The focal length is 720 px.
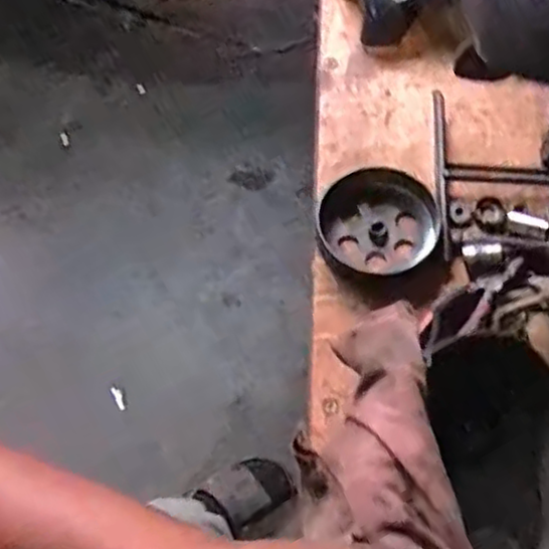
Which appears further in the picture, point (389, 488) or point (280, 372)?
point (280, 372)

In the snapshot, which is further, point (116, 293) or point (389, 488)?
point (116, 293)

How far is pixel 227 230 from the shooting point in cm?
158.8

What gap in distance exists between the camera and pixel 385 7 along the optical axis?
77.4 centimetres

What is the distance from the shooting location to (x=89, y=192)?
1725 millimetres

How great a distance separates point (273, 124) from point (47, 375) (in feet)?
2.438

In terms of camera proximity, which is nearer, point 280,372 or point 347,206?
point 347,206

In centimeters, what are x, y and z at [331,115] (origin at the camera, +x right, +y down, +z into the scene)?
(6.3, -16.7, 76.8)

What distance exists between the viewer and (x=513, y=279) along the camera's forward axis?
0.655 meters

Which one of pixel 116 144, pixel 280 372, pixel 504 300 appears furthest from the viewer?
pixel 116 144

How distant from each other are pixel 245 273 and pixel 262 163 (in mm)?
289

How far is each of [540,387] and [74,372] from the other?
1.087 metres

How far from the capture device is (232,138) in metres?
1.735

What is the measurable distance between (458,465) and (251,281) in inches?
38.13

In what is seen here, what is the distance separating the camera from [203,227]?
5.266 ft

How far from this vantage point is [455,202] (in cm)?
70.7

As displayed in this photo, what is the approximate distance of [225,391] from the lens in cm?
141.8

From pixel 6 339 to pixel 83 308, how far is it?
0.150 meters

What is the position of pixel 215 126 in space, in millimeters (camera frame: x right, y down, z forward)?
(-126, -345, 1758)

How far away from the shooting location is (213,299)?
1513mm

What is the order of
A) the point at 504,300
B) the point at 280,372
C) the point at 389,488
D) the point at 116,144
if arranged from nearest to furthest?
the point at 389,488 → the point at 504,300 → the point at 280,372 → the point at 116,144

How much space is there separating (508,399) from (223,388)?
0.899 m

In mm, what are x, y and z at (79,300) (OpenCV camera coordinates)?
(-378, 55, 1540)
